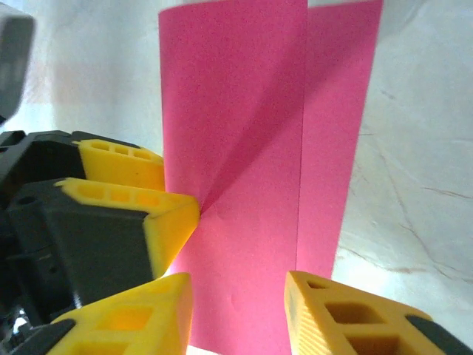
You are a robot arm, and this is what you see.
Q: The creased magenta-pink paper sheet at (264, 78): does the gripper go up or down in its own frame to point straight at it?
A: Up
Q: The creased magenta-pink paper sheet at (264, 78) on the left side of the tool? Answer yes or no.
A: No
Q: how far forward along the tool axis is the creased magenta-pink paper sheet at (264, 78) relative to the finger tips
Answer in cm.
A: 6.4cm
